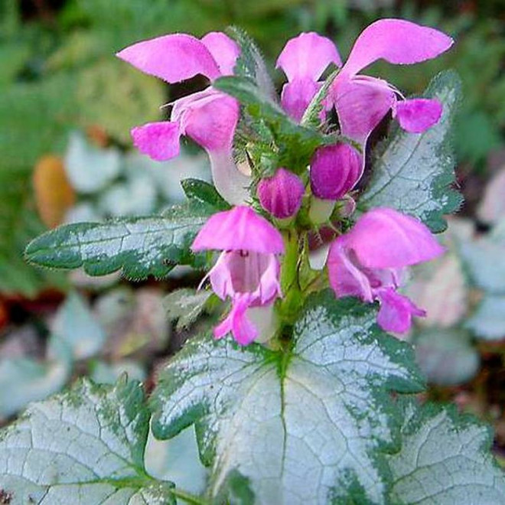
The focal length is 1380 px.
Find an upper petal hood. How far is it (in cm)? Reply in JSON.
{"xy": [395, 44], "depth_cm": 18.3}
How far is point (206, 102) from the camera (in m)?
0.182
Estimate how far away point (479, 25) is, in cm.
43.8
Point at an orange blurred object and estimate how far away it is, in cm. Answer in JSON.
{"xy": [52, 190], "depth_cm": 38.3}
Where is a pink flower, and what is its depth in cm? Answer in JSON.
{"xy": [195, 107], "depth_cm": 18.3}
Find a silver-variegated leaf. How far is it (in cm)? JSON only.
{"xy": [419, 164], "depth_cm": 19.8}
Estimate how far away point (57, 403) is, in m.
0.204
